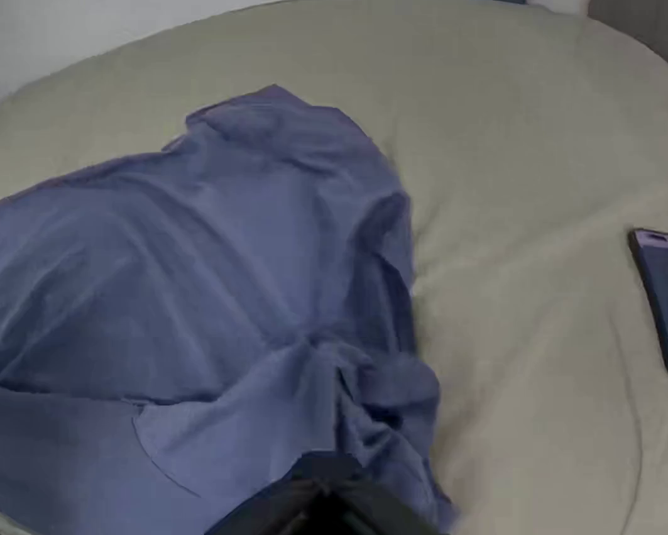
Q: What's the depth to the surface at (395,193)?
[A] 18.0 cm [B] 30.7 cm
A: [B] 30.7 cm
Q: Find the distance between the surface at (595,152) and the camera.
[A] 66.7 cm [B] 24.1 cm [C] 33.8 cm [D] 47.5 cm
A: [C] 33.8 cm
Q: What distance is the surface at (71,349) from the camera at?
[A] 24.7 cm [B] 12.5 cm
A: [A] 24.7 cm
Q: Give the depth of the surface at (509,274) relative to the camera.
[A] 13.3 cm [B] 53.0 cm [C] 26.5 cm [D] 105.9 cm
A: [C] 26.5 cm
